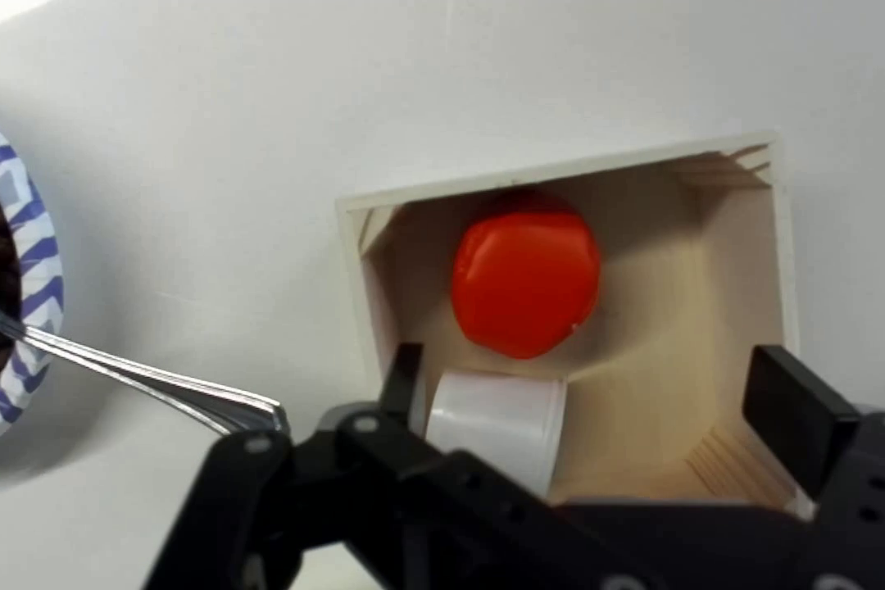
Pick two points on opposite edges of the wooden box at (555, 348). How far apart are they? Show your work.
Actual span ≈ 13.1 cm
Edge pixels: (369, 374), (795, 316)
Span in pixels = √((795 − 369)² + (374 − 316)²) = 430 px
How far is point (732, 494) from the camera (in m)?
0.226
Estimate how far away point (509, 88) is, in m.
0.229
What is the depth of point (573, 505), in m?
0.096
